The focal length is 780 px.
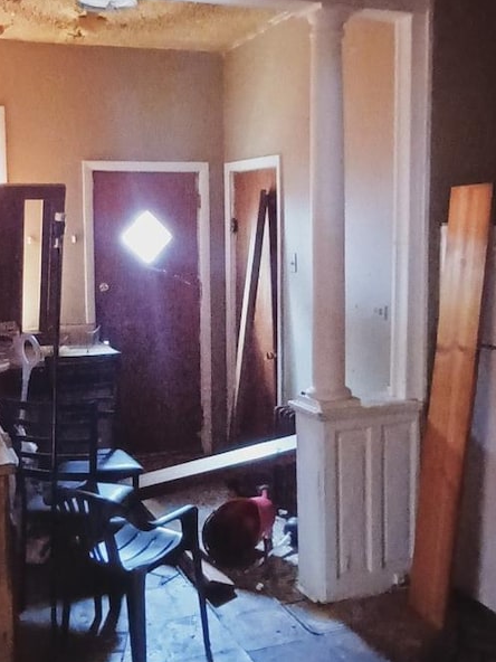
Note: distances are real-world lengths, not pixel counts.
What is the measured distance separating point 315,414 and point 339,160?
101cm

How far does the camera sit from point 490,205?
2.97 metres

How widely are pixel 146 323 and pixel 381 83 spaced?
88.4 inches

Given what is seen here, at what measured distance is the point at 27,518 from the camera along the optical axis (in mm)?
3124

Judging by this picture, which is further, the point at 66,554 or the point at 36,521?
the point at 36,521

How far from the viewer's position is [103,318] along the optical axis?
4986mm

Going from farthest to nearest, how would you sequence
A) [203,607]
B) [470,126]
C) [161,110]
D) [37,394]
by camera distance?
[161,110] → [37,394] → [470,126] → [203,607]

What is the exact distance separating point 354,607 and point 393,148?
1.92m

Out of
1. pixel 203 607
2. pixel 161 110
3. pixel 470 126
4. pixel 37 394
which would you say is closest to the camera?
pixel 203 607

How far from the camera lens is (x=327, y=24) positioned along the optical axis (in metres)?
2.97

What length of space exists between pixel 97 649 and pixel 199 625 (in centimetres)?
40

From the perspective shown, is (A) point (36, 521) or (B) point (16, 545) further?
(A) point (36, 521)

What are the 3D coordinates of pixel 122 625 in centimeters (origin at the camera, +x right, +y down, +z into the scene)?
(-50, 116, 304)

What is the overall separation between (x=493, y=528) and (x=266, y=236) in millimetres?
2304

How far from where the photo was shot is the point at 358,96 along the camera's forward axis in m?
3.80

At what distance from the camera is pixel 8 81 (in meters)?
4.66

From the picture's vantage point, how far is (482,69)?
3.17m

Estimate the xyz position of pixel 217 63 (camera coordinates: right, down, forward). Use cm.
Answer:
(-22, -179, 519)

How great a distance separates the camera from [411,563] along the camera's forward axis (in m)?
3.29

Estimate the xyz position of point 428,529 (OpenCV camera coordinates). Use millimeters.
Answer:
(707, 786, 3146)

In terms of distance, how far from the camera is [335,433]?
3.08 m

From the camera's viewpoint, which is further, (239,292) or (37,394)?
(239,292)

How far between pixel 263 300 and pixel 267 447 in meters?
1.06
